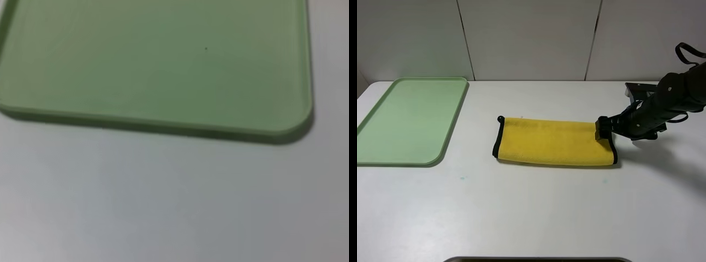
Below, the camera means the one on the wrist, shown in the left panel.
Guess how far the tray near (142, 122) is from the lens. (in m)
Roughly 0.421 meters.
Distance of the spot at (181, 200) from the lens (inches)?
That's 15.5 inches.
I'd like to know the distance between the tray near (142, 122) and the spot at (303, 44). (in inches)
My estimate is 6.3 inches.
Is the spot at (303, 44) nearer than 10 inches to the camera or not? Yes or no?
No
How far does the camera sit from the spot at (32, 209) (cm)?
It's about 38.6 centimeters away.
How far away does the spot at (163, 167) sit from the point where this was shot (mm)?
The camera is 408 millimeters from the spot at (163, 167).
